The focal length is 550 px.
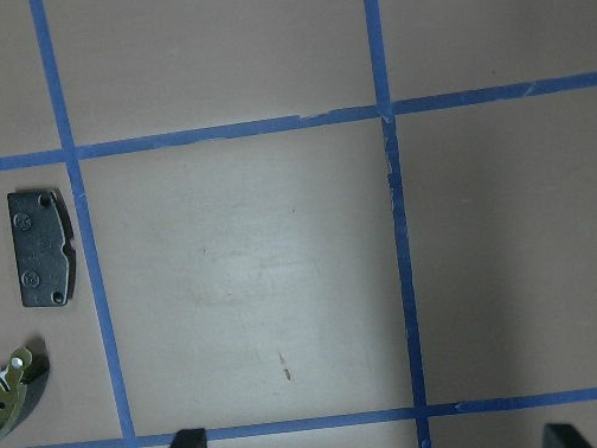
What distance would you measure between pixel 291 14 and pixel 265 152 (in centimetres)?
9.9

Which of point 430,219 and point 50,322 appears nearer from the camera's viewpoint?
point 430,219

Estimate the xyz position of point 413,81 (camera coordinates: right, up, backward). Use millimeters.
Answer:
(83, 103, -394)

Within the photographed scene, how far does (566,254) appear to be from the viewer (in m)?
0.401

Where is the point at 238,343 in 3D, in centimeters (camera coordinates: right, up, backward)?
(-4.7, -9.4, -43.6)

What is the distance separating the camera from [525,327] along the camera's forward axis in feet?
1.352

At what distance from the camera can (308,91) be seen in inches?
15.85

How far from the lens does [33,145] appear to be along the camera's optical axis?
1.405ft

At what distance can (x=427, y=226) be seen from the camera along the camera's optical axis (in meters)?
0.408

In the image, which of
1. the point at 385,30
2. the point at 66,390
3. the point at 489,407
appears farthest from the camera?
the point at 66,390

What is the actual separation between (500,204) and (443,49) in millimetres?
120

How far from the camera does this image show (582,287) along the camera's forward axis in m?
0.404

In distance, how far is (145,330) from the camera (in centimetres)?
44.2

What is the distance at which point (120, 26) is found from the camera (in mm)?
409

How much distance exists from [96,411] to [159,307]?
0.106 m

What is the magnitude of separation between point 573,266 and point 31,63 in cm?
43.1

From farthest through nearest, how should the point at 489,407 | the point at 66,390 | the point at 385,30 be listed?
the point at 66,390, the point at 489,407, the point at 385,30

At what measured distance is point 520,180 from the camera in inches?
15.62

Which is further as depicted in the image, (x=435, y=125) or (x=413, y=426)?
(x=413, y=426)

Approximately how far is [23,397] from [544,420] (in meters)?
0.408

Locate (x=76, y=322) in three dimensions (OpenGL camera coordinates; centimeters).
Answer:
(-17.7, -7.9, -44.6)

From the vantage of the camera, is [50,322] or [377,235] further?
[50,322]

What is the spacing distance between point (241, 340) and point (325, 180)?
5.63 inches
